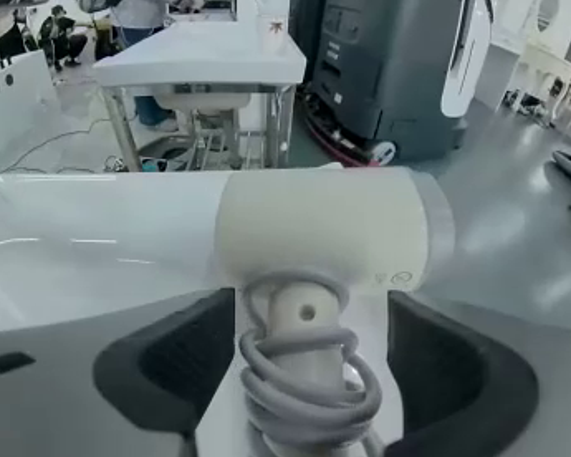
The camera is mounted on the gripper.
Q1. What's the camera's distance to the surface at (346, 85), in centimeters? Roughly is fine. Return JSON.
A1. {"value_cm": 85}

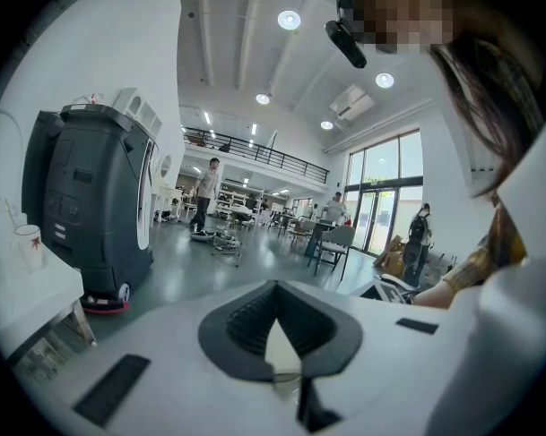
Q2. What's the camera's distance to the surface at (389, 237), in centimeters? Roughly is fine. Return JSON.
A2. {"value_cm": 337}

